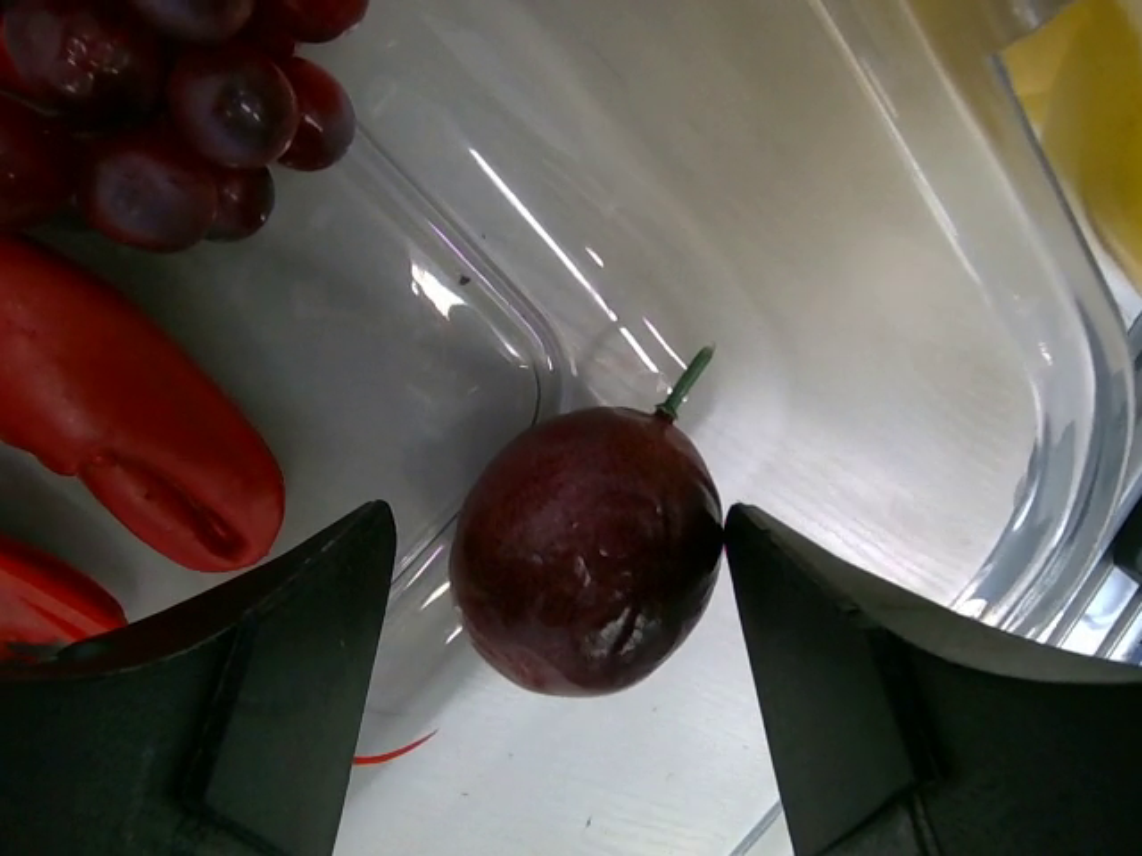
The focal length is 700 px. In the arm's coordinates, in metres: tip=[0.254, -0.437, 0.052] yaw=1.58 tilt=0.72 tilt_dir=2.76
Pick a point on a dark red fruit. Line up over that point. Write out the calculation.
Dark red fruit: pixel (586, 551)
Where the gripper would land: (564, 524)
Error right in the picture ~ -0.002 m
Error up in the picture ~ 0.001 m
Picture right, in the arm's axes = (cos(yaw), sin(yaw)) = (cos(1.58), sin(1.58)) = (-0.009, 1.000)
Picture up, in the arm's axes = (-sin(yaw), cos(yaw)) = (-1.000, -0.009)
Move = error right * picture right + error up * picture up = -0.002 * (-0.009, 1.000) + 0.001 * (-1.000, -0.009) = (-0.001, -0.002) m
Goal = tip + move = (0.254, -0.437) + (-0.001, -0.002) = (0.253, -0.439) m
Distance to move = sqrt((-0.001)**2 + (-0.002)**2) = 0.002 m
Lined up to begin with (within 0.02 m)? 0.002 < 0.02, so yes
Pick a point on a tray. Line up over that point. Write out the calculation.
Tray: pixel (1057, 446)
Where the gripper would land: (564, 524)
Error right in the picture ~ 0.199 m
Error up in the picture ~ -0.005 m, after correcting for the viewing angle (in raw pixels, the point is above the landing spot)
Picture right, in the arm's axes = (cos(yaw), sin(yaw)) = (cos(1.58), sin(1.58)) = (-0.009, 1.000)
Picture up, in the arm's axes = (-sin(yaw), cos(yaw)) = (-1.000, -0.009)
Move = error right * picture right + error up * picture up = 0.199 * (-0.009, 1.000) + (-0.005) * (-1.000, -0.009) = (0.003, 0.199) m
Goal = tip + move = (0.254, -0.437) + (0.003, 0.199) = (0.257, -0.238) m
Distance to move = sqrt(0.003**2 + 0.199**2) = 0.199 m
Lined up to begin with (within 0.02 m)? 0.199 >= 0.02, so no
